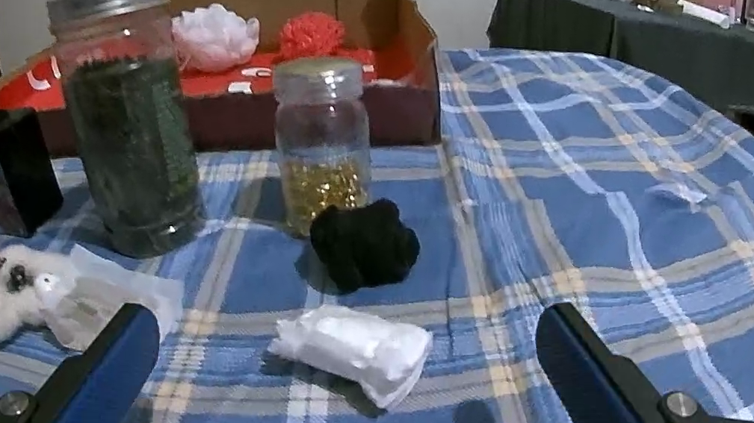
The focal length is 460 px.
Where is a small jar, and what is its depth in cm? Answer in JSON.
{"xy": [321, 124], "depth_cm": 19.6}
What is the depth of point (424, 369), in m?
0.146
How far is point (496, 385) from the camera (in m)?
0.136
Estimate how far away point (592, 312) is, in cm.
15.5
